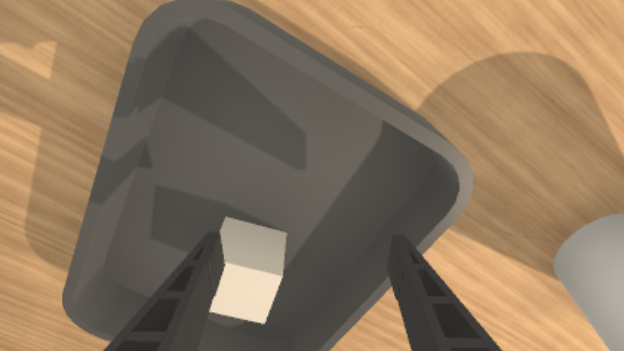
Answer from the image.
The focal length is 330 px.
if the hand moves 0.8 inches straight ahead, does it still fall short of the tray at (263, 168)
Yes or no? Yes
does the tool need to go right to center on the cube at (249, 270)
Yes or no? No
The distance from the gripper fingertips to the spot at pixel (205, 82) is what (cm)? 8.4 centimetres
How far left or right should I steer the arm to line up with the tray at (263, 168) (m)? Left by 0.022 metres
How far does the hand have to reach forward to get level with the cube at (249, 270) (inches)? 0.3 inches
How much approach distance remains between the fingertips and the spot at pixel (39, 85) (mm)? 47 millimetres
